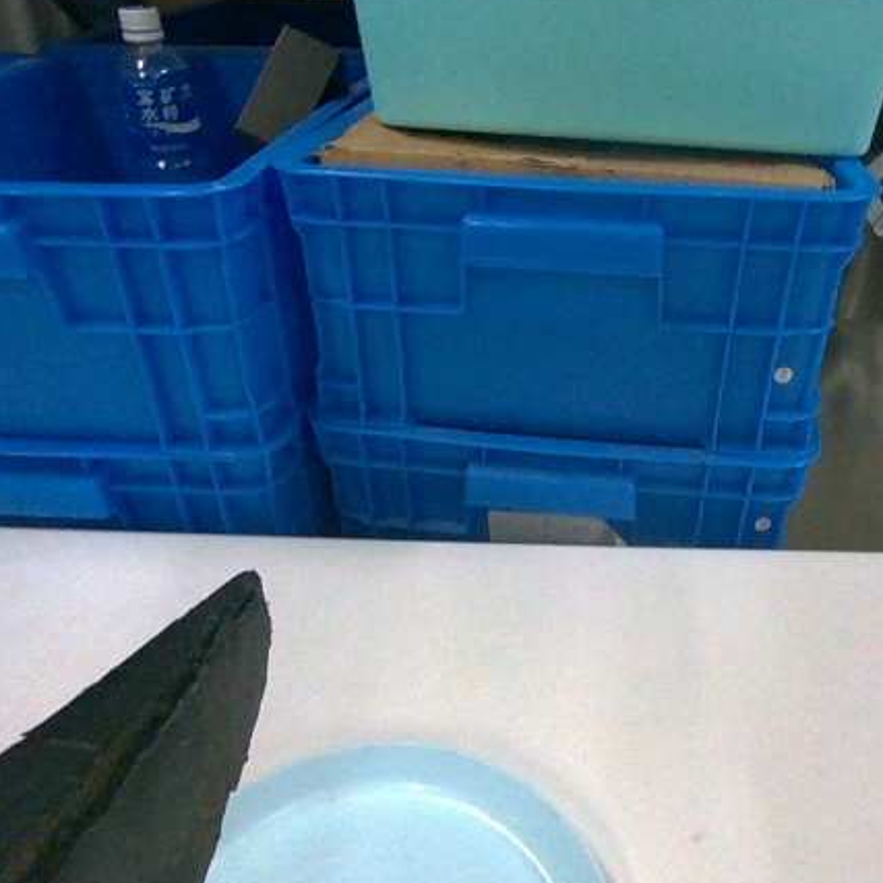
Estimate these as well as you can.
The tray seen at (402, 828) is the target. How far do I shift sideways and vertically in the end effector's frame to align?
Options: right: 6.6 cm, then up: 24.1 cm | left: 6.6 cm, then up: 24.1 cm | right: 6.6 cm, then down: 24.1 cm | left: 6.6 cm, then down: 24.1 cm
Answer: left: 6.6 cm, then down: 24.1 cm
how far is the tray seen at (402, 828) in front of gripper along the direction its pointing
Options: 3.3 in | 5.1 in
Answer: 5.1 in
